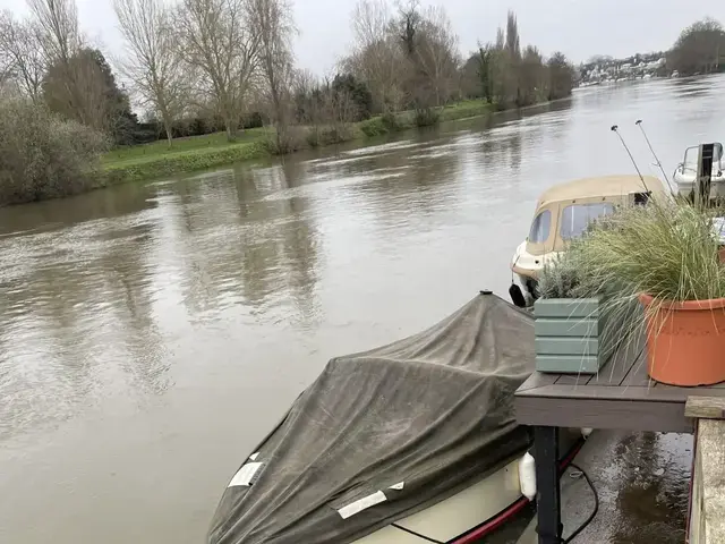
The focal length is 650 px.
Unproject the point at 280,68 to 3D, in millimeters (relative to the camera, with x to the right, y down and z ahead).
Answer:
(-6787, -16805, 53500)

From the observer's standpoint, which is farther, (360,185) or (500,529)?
(360,185)

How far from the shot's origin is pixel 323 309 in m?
12.6

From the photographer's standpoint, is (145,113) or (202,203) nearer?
(202,203)

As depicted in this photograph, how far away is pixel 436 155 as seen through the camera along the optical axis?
37781mm

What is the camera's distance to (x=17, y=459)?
27.4 ft

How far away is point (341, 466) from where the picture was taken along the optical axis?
4.88 m

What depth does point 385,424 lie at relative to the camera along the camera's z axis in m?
5.21

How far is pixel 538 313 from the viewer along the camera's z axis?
4188mm

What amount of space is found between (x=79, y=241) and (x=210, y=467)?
18510 millimetres

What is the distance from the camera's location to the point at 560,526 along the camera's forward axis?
4906 millimetres

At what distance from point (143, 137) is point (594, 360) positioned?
196ft

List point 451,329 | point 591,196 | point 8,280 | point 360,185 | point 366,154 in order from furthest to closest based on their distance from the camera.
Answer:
point 366,154 → point 360,185 → point 8,280 → point 591,196 → point 451,329

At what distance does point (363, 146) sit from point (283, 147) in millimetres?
6428

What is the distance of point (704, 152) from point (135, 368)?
1027 cm

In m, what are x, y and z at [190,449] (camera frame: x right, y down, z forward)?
(-2.14, 2.21, 8.06)

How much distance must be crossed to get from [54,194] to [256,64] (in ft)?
75.4

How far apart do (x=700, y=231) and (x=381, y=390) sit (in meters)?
2.73

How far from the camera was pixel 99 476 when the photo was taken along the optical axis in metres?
7.73

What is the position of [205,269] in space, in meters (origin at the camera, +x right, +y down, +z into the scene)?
(-4.16, -0.08, 17.16)

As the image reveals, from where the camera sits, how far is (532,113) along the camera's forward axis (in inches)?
2758

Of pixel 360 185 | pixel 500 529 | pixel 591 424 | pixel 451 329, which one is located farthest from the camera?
pixel 360 185

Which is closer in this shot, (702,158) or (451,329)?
(451,329)
